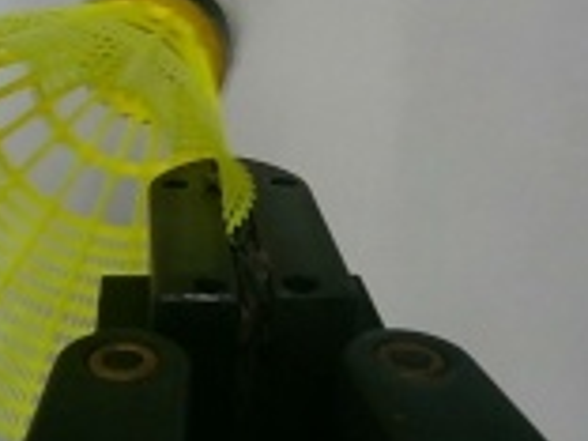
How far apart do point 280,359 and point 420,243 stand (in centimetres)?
16.8

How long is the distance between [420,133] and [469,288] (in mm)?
47

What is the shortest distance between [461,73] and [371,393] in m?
0.191

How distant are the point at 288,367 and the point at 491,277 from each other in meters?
0.169

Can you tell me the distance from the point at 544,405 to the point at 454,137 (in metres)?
0.078

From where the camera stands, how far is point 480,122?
24.9cm

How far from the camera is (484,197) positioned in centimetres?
24.6

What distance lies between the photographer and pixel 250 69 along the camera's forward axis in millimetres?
258

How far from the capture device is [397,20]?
25.5cm

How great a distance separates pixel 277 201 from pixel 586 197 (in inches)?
6.23

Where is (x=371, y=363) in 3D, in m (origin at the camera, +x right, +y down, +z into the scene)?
(0.007, 0.013, 0.077)

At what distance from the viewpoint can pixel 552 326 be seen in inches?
9.46

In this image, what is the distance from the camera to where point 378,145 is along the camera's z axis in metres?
0.251

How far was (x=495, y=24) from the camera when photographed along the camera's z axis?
0.824ft

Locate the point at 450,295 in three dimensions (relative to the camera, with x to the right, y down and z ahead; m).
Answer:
(0.043, 0.021, 0.244)

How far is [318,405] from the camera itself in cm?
8.4

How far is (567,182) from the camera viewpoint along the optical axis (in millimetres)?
244

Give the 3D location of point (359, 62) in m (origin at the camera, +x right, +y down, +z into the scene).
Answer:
(0.019, -0.048, 0.254)
